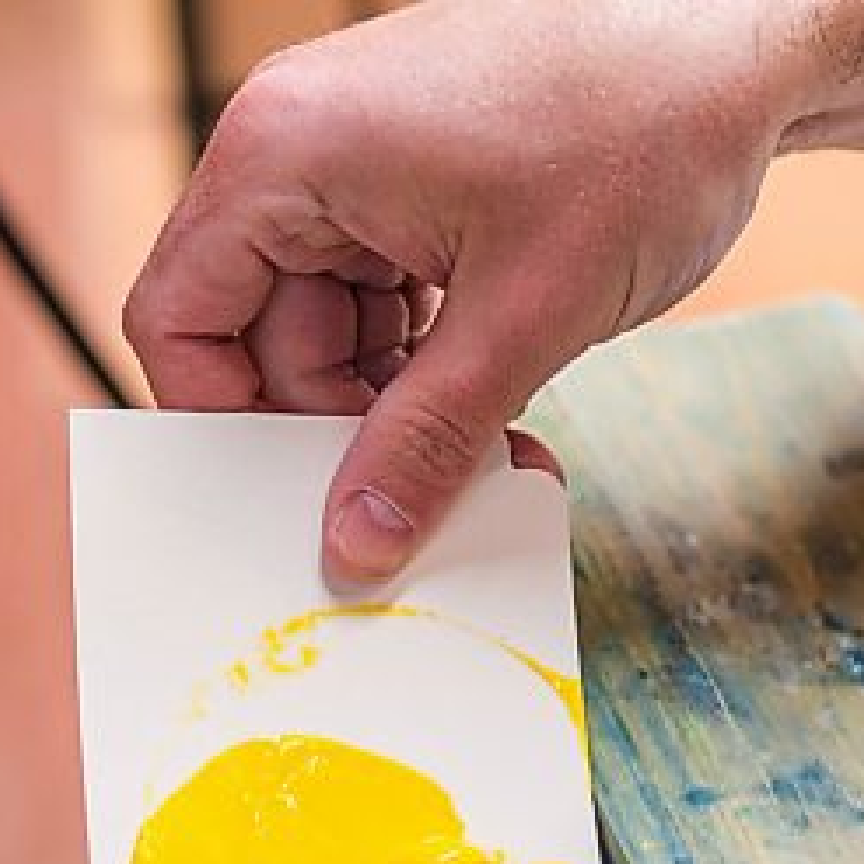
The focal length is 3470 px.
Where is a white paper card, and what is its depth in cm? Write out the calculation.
Location: (309, 652)
Edges: (78, 568), (582, 757)
Size in pixels = sqrt((582 - 78)^2 + (757 - 568)^2) = 538 px
Actual size ≈ 10.3 cm
Depth = focal length * actual size / size in pixels = 3470 * 10.3 / 538 = 66.4 cm
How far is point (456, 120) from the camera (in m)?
0.662
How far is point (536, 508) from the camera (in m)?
0.690
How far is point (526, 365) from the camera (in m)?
0.679
